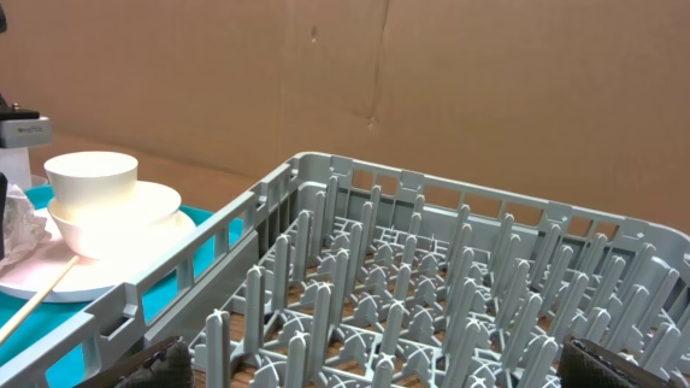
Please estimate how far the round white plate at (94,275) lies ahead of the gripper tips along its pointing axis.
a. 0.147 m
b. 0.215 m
b
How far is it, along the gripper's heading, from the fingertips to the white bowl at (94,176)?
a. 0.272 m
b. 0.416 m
a
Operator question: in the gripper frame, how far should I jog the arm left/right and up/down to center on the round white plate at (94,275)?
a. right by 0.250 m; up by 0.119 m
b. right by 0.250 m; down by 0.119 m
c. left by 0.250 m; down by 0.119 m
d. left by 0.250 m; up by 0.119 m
c
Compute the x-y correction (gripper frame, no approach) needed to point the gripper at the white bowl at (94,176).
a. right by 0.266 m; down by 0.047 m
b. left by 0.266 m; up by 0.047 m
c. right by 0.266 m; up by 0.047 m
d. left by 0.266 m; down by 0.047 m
d
